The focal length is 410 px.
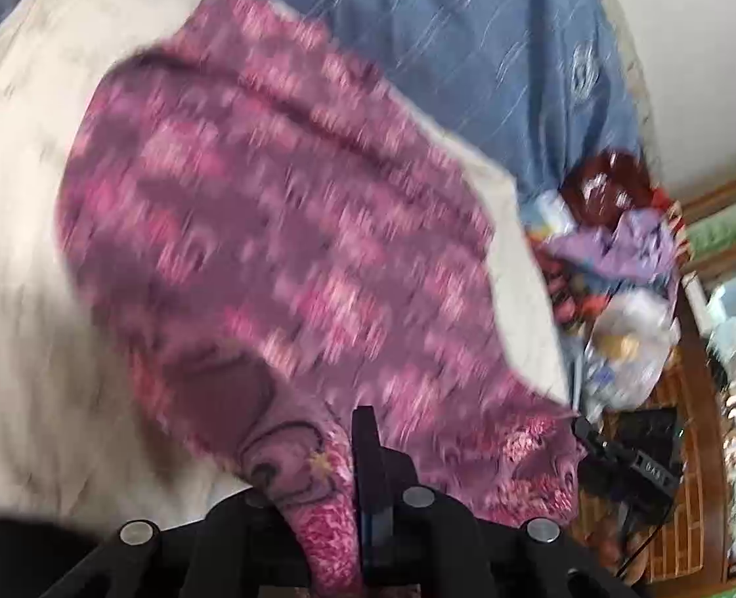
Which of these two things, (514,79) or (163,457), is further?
(514,79)

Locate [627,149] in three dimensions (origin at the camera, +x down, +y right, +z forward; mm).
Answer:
(-387, 666, 822)

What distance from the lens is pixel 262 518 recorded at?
0.07 metres

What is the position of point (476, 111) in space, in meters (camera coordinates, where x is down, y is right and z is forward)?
(-0.321, 0.189, 0.620)

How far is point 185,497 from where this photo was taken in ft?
0.66

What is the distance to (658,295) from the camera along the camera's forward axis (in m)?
0.81

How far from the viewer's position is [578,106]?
2.262ft

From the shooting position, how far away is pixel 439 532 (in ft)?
0.20

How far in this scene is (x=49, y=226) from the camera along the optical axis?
18.6 cm

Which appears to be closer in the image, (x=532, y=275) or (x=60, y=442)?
(x=60, y=442)

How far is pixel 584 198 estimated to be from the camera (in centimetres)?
81.2

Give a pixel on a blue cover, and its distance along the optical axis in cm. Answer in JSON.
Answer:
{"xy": [457, 2], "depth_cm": 46.6}

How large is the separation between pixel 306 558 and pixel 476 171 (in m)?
0.73

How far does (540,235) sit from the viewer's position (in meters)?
0.86

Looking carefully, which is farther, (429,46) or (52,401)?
(429,46)

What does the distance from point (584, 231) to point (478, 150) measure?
0.34m

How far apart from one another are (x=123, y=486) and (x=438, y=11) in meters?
0.65

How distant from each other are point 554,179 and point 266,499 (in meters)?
0.93
